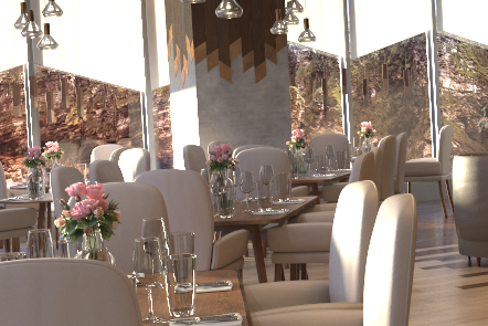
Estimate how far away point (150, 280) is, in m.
2.838
